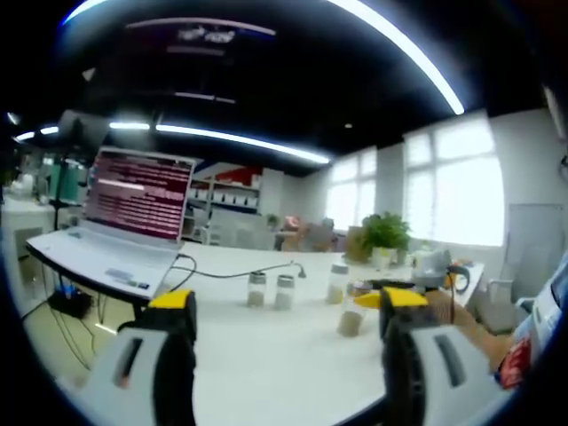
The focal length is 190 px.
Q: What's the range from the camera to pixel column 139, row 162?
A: It's about 38.1 cm away.
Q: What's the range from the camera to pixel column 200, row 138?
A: It's about 441.3 cm away.
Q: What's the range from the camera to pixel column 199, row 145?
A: It's about 476.8 cm away.
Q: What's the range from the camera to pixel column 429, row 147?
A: It's about 214.9 cm away.
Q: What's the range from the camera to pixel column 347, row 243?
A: It's about 135.6 cm away.
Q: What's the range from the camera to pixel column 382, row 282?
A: It's about 33.8 cm away.
